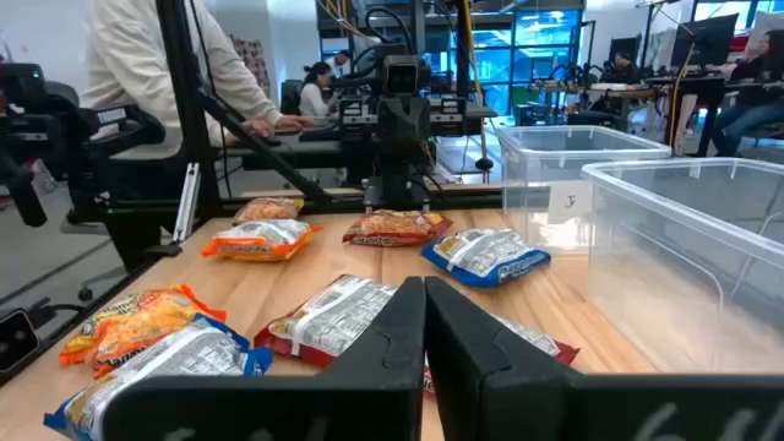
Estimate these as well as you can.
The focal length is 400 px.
Input: Roughly how long would you say the orange-edged packet at (262,240) is, in inches?
Output: 5.5 in
Input: Camera-to-orange-edged packet at (262,240) range, in inches?
Output: 21.7 in
Input: How far back from the lens is the blue packet at (485,256), in inches?
Output: 19.4 in
